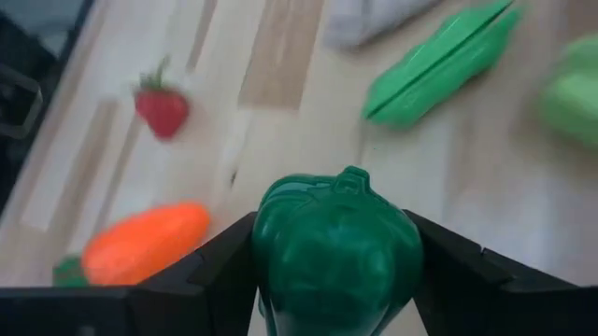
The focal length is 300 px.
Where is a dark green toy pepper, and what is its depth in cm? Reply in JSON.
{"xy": [337, 252], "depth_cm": 6.9}
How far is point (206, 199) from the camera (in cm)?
19.3
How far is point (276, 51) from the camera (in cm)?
21.1
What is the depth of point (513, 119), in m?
0.15
